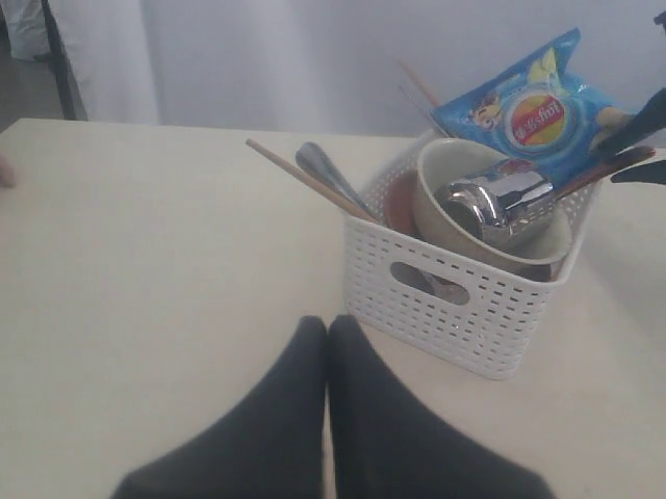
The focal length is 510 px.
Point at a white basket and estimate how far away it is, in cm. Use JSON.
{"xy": [482, 335], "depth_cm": 34.0}
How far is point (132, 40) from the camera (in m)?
0.810
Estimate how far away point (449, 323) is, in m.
0.351
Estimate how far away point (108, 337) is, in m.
0.374
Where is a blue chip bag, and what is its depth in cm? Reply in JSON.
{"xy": [537, 113], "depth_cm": 41.9}
